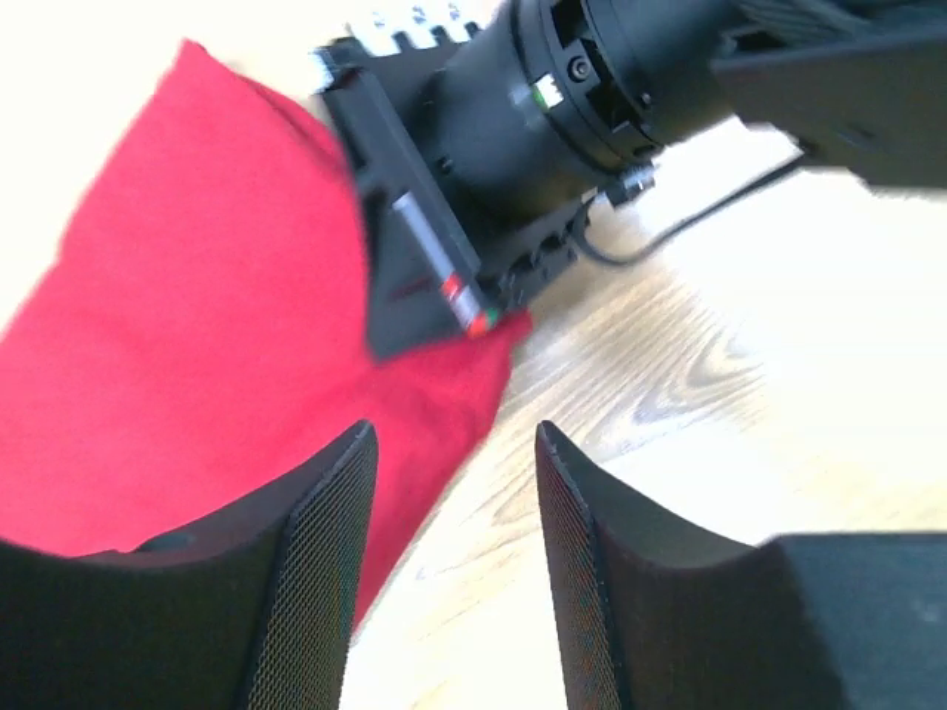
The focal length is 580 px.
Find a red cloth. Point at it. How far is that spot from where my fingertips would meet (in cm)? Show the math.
Where the fingertips would meet: pixel (452, 435), depth ≈ 14.9 cm
Red cloth: pixel (185, 358), depth ≈ 28.1 cm
Forward = object depth - fingertip depth = 28.1 - 14.9 = 13.2 cm
Right of the fingertips ≈ -13.6 cm
Down from the fingertips ≈ -2.0 cm
Straight-line distance = √(forward² + right² + down²) = √(13.2² + (-13.6)² + (-2.0)²) = 19.1 cm
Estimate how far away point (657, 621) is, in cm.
5.1
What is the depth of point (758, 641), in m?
0.039
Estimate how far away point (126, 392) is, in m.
0.286
